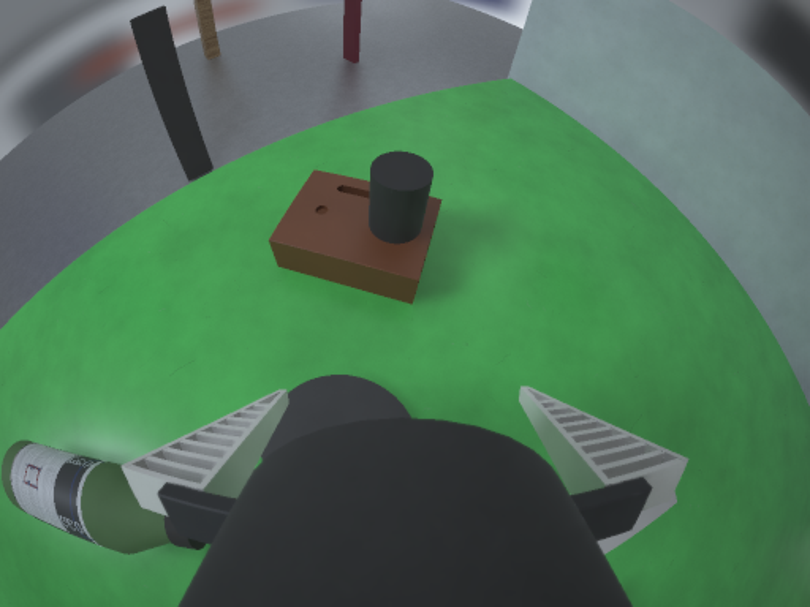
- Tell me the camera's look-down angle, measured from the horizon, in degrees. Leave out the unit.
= 62
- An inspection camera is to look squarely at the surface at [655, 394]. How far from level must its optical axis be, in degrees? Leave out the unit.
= 90
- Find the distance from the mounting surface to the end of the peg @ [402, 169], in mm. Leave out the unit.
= 47
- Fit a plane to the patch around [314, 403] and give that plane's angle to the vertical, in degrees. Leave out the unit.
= 90
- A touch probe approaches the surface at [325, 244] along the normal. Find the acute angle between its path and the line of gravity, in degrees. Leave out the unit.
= 1
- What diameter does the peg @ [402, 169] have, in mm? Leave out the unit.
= 37
